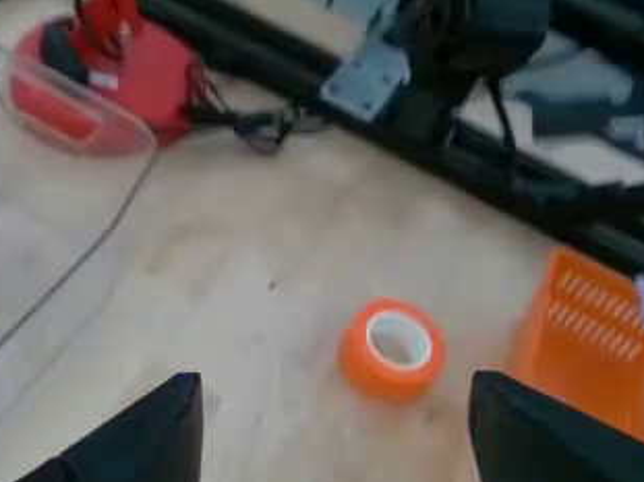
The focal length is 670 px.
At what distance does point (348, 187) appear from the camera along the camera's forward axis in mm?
529

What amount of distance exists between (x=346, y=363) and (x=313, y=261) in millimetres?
86

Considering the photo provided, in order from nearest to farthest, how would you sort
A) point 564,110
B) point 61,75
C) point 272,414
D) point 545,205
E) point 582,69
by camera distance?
point 564,110 < point 272,414 < point 61,75 < point 545,205 < point 582,69

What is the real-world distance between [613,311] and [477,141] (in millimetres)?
189

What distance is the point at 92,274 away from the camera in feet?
1.33

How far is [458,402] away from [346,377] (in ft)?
0.24

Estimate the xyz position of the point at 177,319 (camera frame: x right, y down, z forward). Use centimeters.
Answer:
(-8.9, 4.8, 40.1)

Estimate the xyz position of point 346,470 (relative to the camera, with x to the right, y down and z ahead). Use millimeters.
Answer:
(13, 128, 368)

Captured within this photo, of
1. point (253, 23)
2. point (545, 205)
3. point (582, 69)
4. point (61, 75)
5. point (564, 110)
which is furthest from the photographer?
point (582, 69)

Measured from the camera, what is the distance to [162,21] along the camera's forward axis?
582 mm

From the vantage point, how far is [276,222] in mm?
479

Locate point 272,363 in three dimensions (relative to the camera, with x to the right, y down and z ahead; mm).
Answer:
(-31, 74, 400)

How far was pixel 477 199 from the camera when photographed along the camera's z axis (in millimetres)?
566

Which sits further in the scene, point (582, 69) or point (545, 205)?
point (582, 69)

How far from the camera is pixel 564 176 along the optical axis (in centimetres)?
57.9

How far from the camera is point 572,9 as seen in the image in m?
0.75

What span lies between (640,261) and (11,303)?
1.546 ft

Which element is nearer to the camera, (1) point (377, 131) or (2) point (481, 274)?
(2) point (481, 274)

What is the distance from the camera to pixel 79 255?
411 mm

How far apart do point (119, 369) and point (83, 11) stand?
26.3cm

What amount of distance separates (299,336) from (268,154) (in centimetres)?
16.9

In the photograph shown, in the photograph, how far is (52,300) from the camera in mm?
383

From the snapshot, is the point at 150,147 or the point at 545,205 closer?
the point at 150,147
